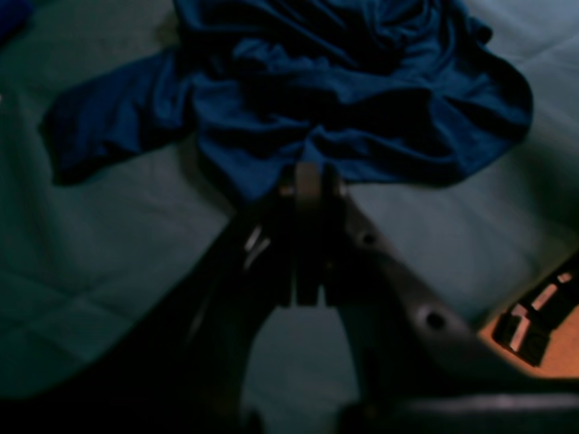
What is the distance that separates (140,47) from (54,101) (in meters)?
0.109

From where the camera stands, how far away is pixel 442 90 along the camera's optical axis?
1.050 feet

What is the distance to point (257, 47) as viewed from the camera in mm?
322

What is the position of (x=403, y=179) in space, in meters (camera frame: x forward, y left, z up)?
(0.282, -0.100, 0.032)

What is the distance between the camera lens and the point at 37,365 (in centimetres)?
24.7

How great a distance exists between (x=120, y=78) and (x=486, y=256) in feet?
1.276

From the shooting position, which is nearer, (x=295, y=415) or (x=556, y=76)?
(x=295, y=415)

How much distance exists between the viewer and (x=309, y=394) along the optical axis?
22.3cm

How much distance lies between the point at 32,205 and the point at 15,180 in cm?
3.9

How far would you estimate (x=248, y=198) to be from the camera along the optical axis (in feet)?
0.932

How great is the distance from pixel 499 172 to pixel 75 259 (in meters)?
0.369

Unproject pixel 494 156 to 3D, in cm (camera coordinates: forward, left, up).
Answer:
(28.4, -18.5, 5.5)

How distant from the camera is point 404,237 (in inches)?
10.32

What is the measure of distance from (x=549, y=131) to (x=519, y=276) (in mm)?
151

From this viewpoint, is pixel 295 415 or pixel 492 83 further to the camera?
pixel 492 83

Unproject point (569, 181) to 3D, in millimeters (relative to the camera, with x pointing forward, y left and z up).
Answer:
(270, -244, 31)

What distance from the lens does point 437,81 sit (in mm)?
328

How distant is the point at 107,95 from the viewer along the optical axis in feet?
1.122

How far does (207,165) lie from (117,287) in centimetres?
12.6

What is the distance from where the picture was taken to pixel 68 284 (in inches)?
10.67

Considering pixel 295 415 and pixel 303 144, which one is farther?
pixel 303 144
